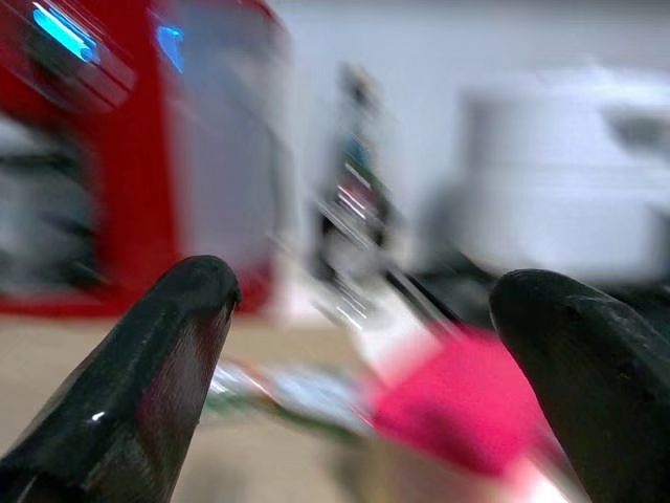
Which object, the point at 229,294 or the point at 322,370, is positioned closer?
the point at 229,294

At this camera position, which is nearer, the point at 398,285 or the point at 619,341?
the point at 619,341

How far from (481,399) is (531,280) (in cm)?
8.9

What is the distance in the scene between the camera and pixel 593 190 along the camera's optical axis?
350 millimetres

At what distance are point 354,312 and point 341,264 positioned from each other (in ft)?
0.210

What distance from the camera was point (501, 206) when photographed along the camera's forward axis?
38.8 cm

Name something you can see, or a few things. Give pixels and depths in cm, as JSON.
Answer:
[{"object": "pink lid", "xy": [461, 403], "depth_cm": 15.6}]

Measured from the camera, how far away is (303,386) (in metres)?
0.246

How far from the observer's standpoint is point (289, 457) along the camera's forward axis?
220 millimetres

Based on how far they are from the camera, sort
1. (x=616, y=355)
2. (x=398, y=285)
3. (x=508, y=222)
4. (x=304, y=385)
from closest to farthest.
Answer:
(x=616, y=355), (x=304, y=385), (x=508, y=222), (x=398, y=285)

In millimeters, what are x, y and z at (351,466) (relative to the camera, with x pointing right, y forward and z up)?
(10, 213, -113)

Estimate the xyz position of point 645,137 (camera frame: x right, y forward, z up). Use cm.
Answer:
(25.4, 33.7, 8.8)

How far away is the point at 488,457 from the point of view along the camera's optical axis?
130mm

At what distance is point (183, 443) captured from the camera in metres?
0.073

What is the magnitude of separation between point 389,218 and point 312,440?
0.264 m

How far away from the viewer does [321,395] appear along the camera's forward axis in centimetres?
24.0

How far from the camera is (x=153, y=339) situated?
0.063m

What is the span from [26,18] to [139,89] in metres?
0.076
